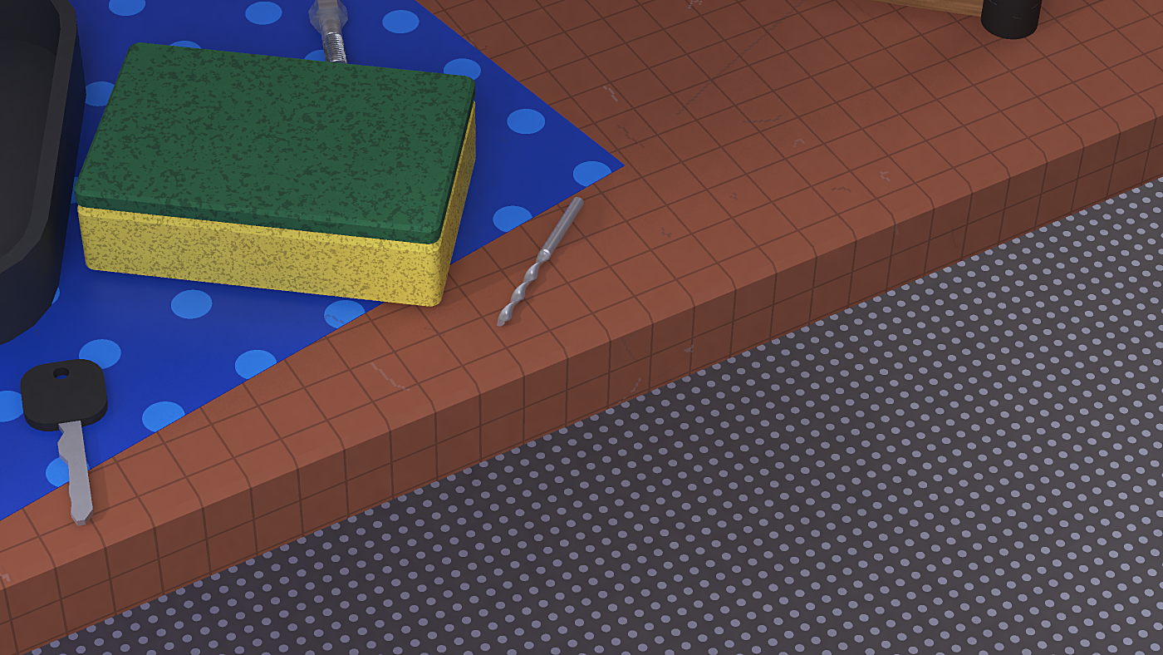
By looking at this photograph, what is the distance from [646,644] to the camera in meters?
1.503

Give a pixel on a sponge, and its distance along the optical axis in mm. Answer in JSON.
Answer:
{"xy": [279, 174], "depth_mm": 699}

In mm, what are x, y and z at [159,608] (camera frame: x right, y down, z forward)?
(-232, 155, 1513)

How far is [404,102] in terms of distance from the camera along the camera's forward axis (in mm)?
720

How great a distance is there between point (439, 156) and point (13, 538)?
0.479 feet

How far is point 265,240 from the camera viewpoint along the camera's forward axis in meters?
0.697

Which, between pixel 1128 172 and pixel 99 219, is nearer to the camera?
pixel 99 219

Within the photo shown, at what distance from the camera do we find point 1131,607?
5.013 ft

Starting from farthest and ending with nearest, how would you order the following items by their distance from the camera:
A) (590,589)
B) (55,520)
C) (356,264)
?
(590,589), (356,264), (55,520)

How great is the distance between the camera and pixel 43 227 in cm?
69.2

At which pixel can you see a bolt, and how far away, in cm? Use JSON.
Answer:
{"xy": [330, 27], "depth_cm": 77.4}

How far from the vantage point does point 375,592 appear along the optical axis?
60.03 inches

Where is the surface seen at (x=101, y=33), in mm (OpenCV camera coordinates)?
(-136, -83, 783)

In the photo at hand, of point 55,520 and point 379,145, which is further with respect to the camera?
point 379,145

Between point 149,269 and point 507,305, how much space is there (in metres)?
0.093

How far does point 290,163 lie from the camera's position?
0.702 m

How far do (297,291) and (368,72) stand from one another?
0.064 meters

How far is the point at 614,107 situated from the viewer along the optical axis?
2.509ft

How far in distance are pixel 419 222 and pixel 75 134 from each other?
0.113 metres
